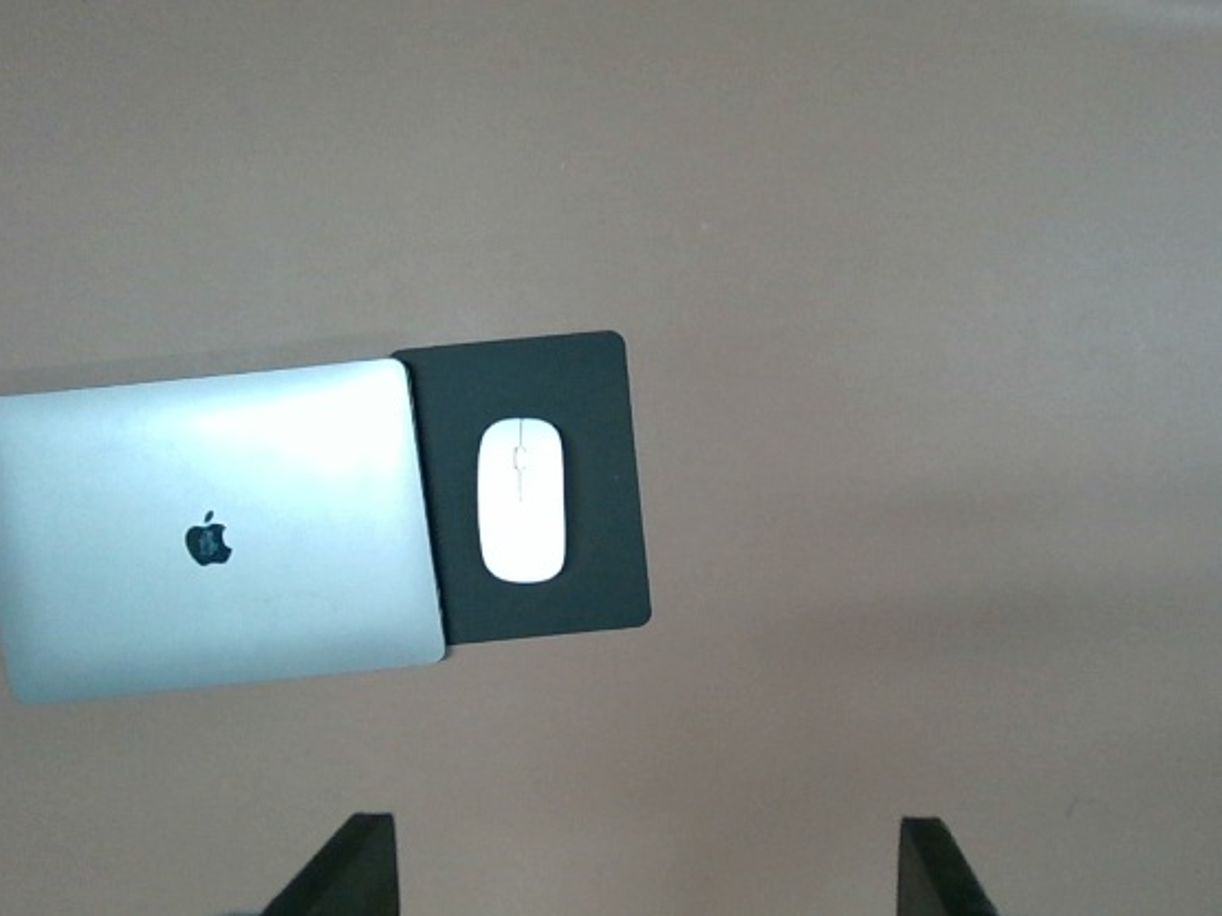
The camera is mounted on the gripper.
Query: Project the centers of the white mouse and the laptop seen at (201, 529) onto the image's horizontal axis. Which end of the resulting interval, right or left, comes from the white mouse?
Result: right
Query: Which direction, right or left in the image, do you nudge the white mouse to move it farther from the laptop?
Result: right
